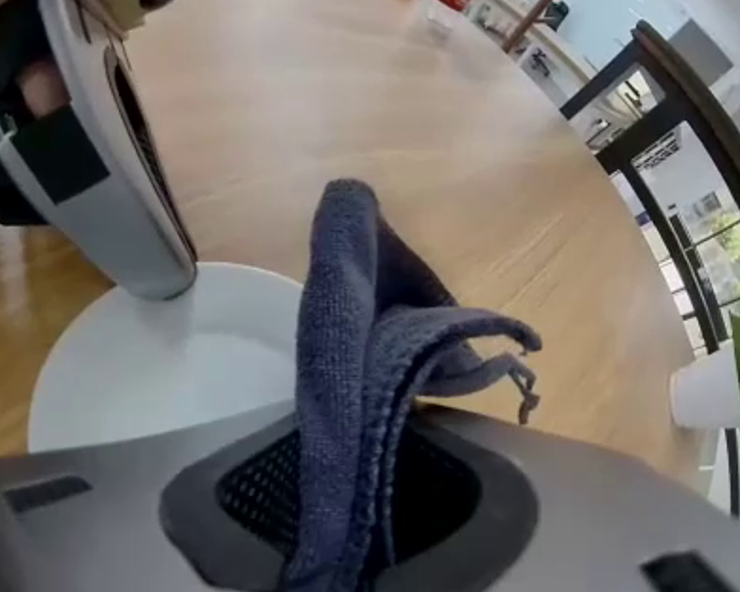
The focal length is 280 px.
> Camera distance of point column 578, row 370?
The depth is 20.2 centimeters.
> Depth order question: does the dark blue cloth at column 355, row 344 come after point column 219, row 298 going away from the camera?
no
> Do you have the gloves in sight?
no
